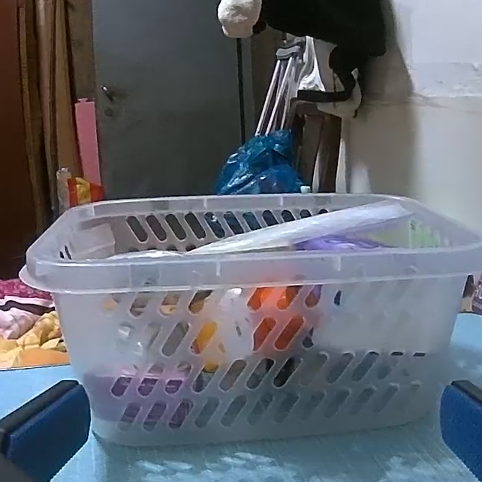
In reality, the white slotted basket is 242 millimeters wide.
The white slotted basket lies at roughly 321 millimeters from the camera.
